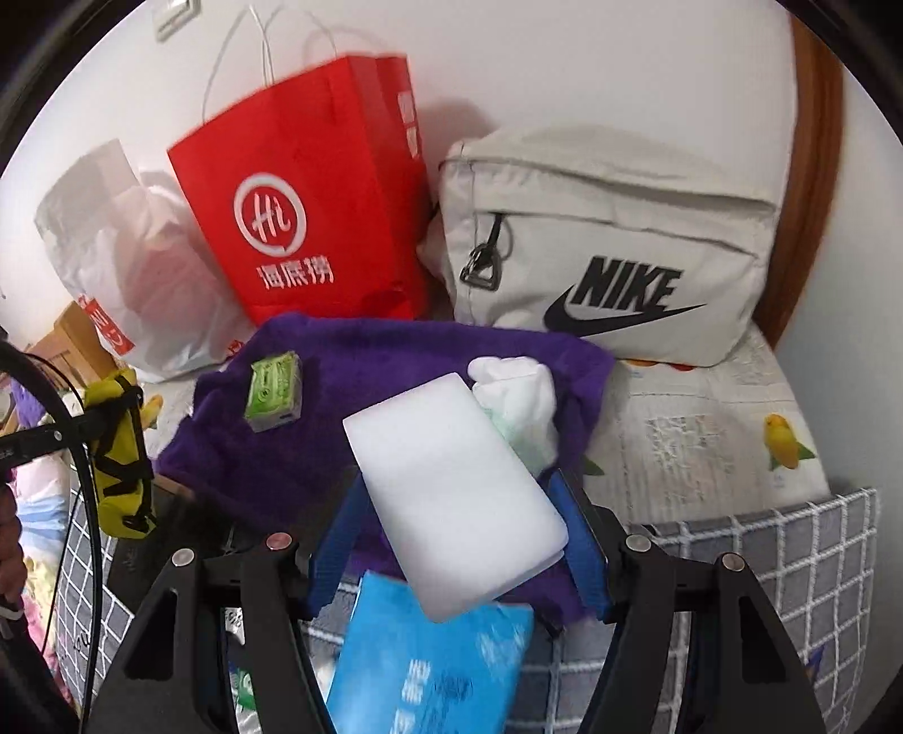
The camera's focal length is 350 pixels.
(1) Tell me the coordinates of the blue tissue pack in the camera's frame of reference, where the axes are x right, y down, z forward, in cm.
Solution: (-2.3, 13.3, 11.7)
